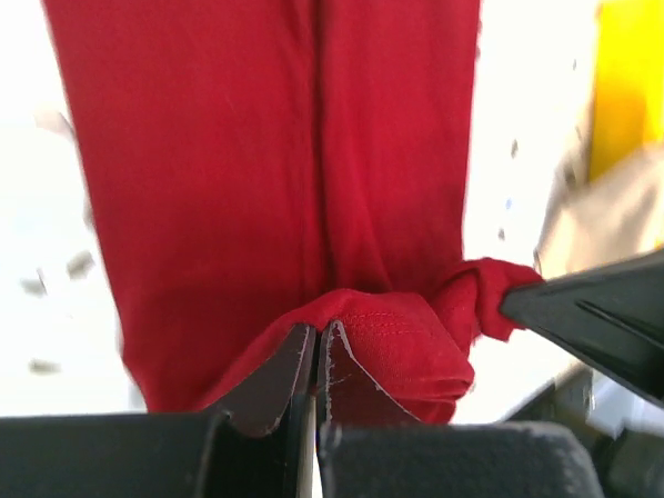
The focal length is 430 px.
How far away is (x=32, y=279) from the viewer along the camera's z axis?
182 millimetres

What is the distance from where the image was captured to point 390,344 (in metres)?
0.156

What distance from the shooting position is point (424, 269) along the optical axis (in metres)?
0.308

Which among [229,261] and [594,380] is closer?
[229,261]

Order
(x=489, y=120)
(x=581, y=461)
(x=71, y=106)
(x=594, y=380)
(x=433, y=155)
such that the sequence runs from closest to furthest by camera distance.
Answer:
(x=581, y=461) → (x=71, y=106) → (x=433, y=155) → (x=489, y=120) → (x=594, y=380)

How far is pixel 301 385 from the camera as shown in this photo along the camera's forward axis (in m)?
0.089

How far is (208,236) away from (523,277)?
161 millimetres

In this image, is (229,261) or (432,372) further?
(229,261)

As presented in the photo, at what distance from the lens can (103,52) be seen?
0.570 feet

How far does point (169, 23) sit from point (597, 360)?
0.791ft

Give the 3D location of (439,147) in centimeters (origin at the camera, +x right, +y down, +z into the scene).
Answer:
(7.2, -6.8, 28.9)

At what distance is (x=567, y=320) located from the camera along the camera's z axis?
204mm

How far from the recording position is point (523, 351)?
0.427 metres

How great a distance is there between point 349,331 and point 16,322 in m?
0.141

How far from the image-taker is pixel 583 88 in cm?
38.5

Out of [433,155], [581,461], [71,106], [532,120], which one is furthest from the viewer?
[532,120]

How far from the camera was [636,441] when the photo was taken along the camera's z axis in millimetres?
381

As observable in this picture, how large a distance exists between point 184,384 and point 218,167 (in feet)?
0.357

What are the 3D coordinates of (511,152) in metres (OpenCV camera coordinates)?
(0.145, -0.077, 0.345)

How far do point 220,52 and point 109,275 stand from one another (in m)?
0.112

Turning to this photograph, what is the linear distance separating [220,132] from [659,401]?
228 millimetres

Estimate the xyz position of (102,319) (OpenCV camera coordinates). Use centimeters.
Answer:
(-10.5, 3.3, 20.0)

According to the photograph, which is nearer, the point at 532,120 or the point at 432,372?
the point at 432,372
